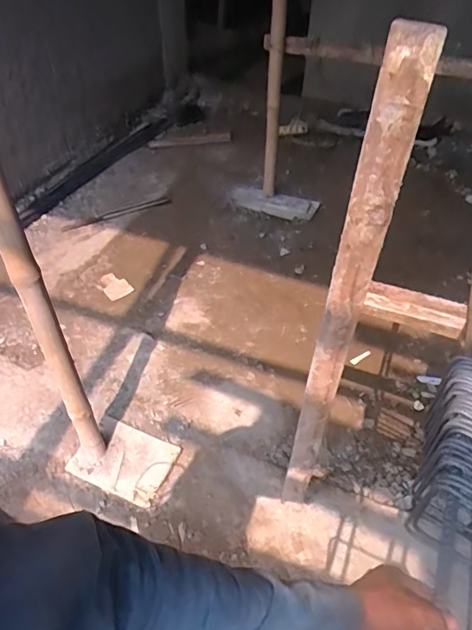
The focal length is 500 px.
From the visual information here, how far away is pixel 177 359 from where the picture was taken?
6.176ft

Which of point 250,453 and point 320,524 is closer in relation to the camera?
point 320,524

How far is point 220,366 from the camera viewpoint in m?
1.881

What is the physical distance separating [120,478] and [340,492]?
0.658m

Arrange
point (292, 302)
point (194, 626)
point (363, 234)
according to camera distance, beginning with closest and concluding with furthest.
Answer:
point (194, 626) < point (363, 234) < point (292, 302)

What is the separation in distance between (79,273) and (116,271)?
18.1cm

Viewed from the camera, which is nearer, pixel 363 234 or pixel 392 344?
pixel 363 234

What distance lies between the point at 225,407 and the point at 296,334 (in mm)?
466

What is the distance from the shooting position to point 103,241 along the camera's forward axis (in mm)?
2417

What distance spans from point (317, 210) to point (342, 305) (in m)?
1.791

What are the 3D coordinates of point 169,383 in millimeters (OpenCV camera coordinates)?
(-242, 249, 1793)

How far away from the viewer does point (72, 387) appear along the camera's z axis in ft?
4.425

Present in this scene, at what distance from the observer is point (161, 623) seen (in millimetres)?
366

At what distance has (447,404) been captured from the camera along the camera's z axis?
698 mm

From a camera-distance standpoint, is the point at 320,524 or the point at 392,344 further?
the point at 392,344

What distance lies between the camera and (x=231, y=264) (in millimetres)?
2274

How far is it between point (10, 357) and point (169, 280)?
727mm

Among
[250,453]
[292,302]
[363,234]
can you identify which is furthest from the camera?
[292,302]

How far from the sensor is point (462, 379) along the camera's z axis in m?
0.710

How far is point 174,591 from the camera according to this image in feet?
1.233

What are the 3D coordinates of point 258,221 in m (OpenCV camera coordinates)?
(0.109, -0.460, 2.453)

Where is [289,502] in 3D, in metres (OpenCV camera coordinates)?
(0.155, 0.544, 1.441)

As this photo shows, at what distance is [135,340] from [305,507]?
89.3 cm
